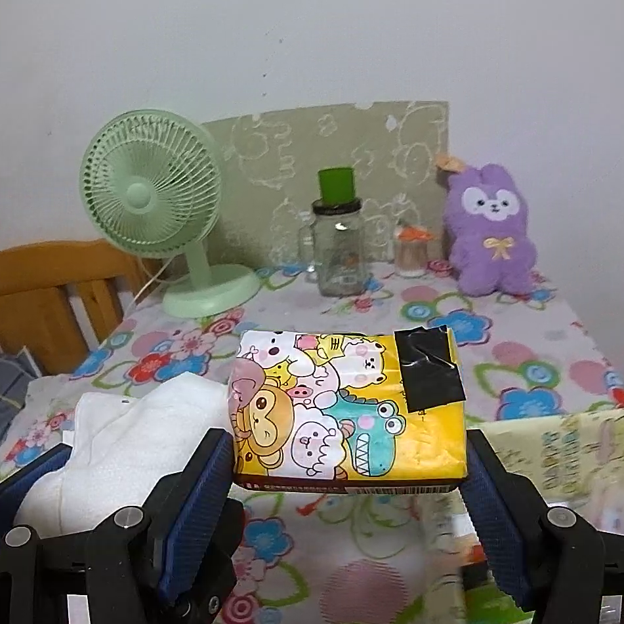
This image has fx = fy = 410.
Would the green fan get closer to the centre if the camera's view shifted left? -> yes
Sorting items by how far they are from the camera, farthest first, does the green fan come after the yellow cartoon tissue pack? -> no
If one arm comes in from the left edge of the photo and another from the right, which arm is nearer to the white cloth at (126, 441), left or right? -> left
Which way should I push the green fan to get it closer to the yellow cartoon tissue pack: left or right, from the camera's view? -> right
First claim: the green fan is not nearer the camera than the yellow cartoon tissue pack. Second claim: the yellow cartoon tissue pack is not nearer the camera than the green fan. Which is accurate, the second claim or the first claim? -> the first claim
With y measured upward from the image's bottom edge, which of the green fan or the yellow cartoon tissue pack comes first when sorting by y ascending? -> the yellow cartoon tissue pack
